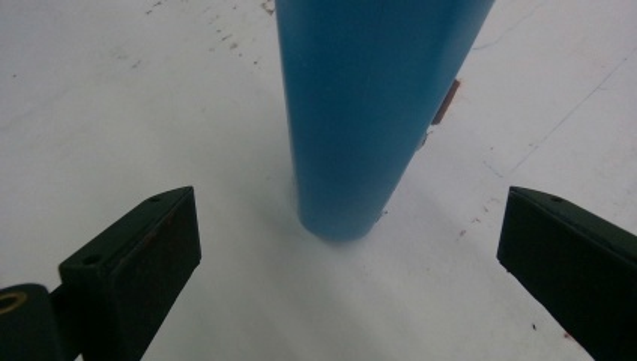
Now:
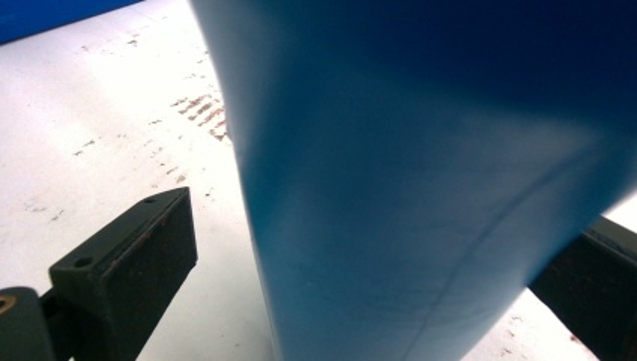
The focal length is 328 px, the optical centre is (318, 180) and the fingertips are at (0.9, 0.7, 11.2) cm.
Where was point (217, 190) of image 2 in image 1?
[263, 60]
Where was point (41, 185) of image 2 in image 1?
[122, 37]
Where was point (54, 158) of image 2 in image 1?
[131, 14]
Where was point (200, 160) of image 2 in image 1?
[251, 31]
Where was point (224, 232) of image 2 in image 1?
[267, 96]
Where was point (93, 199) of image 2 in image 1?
[163, 54]
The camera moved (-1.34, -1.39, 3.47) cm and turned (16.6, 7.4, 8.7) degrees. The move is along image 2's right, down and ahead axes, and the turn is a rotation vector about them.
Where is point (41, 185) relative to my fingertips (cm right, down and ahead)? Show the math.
Same point in image 1: (122, 37)
Lens distortion: small
Corrected for the turn = (122, 37) rotated by (-16.6, -7.4, -8.7) degrees = (63, 166)
Parallax in x = 63 − 41 = 22 px
Pixels from centre = 63 − 318 = -255 px
Depth = (focal length × move right − pixels from centre × move ahead) ÷ parallax = (328 × (-1.34) − (-255) × 3.47) ÷ 22 = (-439.52 − (-884.85)) ÷ 22 = 445.33 ÷ 22 = 20.2 cm
Right of the camera ≈ -17.3 cm
Down from the camera ≈ 0.4 cm
From the fingertips = (right, down, depth) − fingertips = (-17.3, 0.4, 20.2) − (0.9, 0.7, 11.2) = (-18.2, -0.3, 9.0) cm
Between the fingers? no
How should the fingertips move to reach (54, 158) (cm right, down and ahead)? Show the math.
Same point in image 1: (131, 14)
Lens distortion: small
Corrected for the turn = (131, 14) rotated by (-16.6, -7.4, -8.7) degrees = (74, 144)
Parallax in x = 74 − 54 = 20 px
Pixels from centre = 74 − 318 = -244 px
Depth = (focal length × move right − pixels from centre × move ahead) ÷ parallax = (328 × (-1.34) − (-244) × 3.47) ÷ 20 = (-439.52 − (-846.68)) ÷ 20 = 407.16 ÷ 20 = 20.4 cm
Right of the camera ≈ -16.6 cm
Down from the camera ≈ -1.3 cm
From the fingertips = (right, down, depth) − fingertips = (-16.6, -1.3, 20.4) − (0.9, 0.7, 11.2) = (-17.5, -2.0, 9.2) cm
Between the fingers? no
